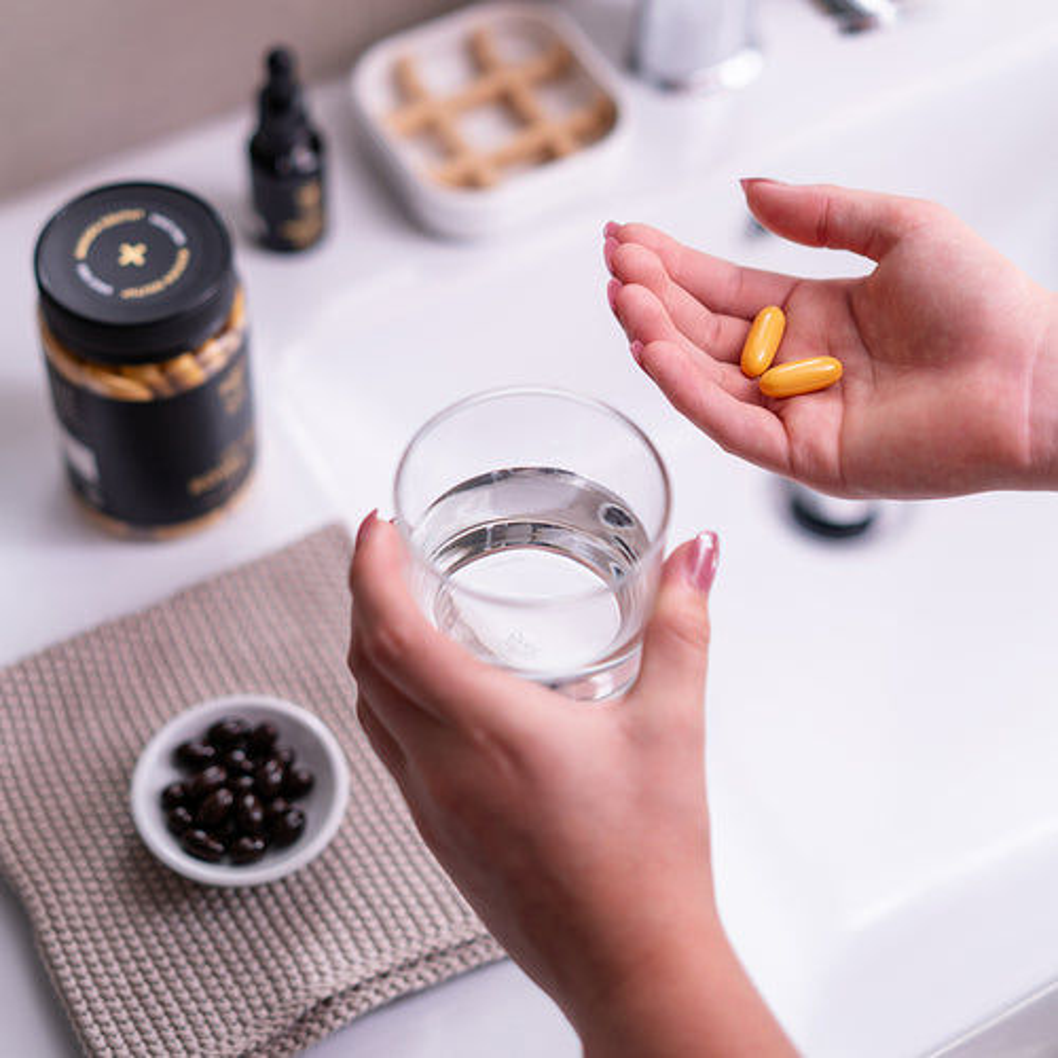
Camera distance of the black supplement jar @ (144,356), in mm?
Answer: Roughly 685 millimeters
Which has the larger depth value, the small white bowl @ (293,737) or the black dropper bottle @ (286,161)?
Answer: The black dropper bottle
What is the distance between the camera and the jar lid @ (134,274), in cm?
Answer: Roughly 68.9 centimeters
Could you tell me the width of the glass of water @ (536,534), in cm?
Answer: Roughly 8.7 centimeters
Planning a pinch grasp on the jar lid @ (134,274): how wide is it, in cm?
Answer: Roughly 6.7 centimeters
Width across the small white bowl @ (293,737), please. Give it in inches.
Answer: Roughly 2.9 inches
